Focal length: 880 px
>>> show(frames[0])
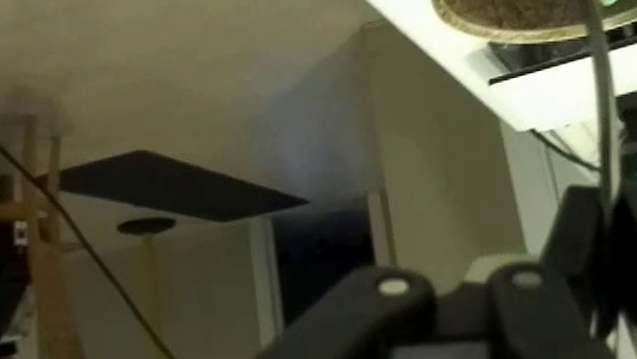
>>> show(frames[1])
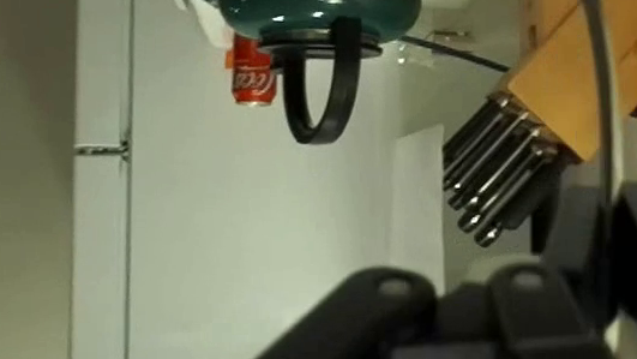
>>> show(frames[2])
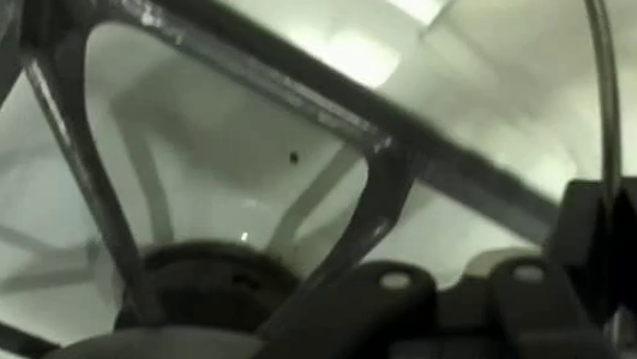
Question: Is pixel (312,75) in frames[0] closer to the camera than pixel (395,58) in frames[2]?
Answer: No

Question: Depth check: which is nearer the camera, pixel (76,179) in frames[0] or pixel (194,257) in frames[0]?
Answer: Pixel (76,179) in frames[0]

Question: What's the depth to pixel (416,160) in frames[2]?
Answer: 0.25 meters

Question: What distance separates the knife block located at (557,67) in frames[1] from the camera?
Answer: 0.91 meters

